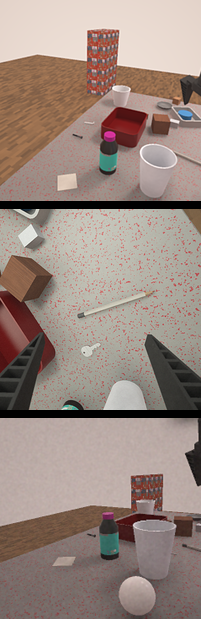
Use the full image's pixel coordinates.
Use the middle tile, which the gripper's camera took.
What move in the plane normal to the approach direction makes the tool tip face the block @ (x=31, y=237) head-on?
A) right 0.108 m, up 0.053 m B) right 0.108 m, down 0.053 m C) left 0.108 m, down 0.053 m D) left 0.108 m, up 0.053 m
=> D
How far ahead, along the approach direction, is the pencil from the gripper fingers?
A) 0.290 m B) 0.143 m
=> B
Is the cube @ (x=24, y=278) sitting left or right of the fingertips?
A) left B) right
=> A
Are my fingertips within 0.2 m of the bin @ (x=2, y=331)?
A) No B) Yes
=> A
